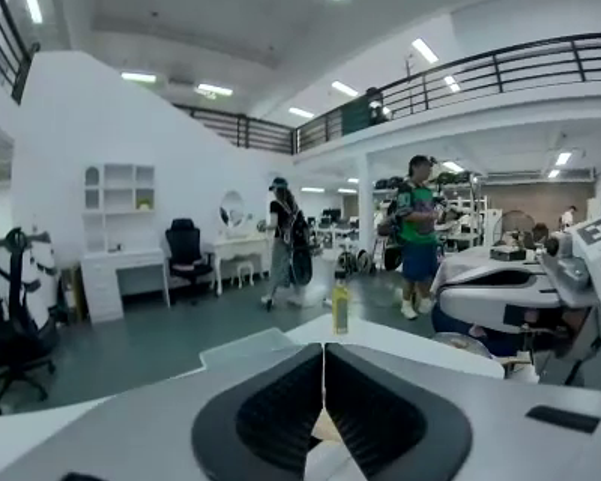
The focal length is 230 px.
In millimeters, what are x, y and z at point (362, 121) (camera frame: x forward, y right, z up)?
(4230, 1264, 2479)

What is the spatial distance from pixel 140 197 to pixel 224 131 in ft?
9.517

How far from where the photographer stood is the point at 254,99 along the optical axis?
7.120m

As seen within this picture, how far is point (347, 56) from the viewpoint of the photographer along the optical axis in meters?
4.211

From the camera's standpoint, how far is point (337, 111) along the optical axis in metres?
4.728

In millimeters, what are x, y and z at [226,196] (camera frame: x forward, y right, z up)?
(3681, -1247, 732)

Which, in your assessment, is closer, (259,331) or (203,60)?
(259,331)

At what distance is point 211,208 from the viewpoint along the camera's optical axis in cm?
353.2

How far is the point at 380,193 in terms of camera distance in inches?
168.93

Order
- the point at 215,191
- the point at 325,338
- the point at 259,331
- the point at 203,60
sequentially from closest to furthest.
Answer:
1. the point at 325,338
2. the point at 259,331
3. the point at 215,191
4. the point at 203,60

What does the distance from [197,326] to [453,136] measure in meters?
4.265

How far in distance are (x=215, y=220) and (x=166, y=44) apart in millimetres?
5209

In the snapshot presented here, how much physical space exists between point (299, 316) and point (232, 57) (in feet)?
22.104

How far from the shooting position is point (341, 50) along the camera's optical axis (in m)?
4.219

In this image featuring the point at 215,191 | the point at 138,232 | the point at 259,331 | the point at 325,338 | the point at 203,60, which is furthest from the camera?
the point at 203,60

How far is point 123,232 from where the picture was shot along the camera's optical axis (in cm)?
266.4

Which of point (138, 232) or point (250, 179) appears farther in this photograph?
point (250, 179)

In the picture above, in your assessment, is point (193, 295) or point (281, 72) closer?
point (193, 295)

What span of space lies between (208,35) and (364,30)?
3805 millimetres

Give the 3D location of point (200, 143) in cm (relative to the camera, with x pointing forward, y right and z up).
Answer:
(325.9, -158.1, 150.0)

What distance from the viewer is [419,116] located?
294.0cm

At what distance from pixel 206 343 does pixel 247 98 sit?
7984 mm

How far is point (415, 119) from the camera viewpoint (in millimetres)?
3016
